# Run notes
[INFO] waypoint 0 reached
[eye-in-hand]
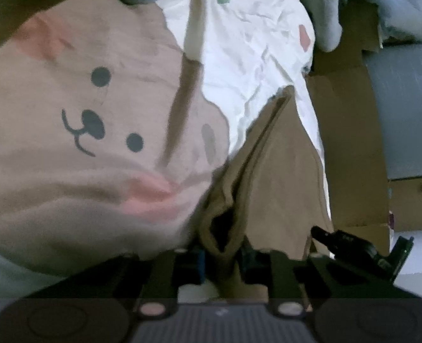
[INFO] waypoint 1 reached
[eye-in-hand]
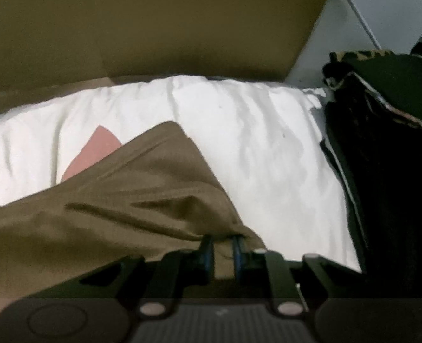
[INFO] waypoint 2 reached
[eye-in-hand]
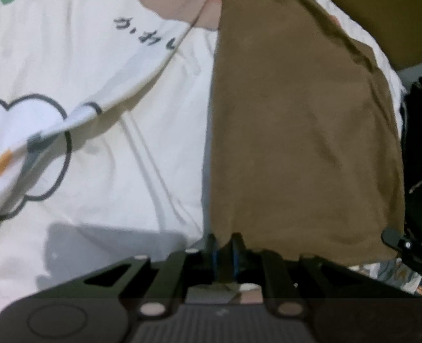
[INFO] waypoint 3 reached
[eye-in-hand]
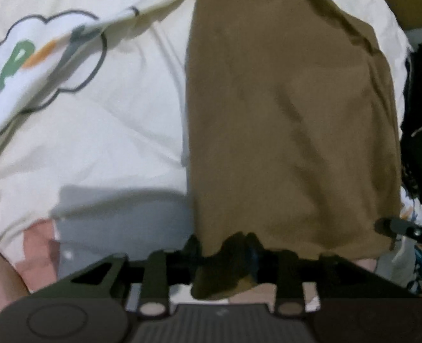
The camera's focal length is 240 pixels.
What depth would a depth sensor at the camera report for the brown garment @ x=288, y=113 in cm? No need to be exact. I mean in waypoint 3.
19 centimetres.
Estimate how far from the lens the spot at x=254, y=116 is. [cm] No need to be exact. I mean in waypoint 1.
21 centimetres.
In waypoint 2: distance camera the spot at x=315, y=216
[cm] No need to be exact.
20 centimetres.
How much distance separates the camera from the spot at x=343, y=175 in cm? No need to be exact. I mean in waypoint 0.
64 centimetres.
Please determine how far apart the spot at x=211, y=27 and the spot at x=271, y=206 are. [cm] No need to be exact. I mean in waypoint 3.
15 centimetres.
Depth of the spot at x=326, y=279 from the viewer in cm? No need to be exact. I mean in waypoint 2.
7 centimetres.
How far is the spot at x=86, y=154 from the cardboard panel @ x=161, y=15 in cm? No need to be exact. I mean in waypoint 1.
14 centimetres.
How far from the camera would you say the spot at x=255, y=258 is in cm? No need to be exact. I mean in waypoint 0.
10 centimetres.
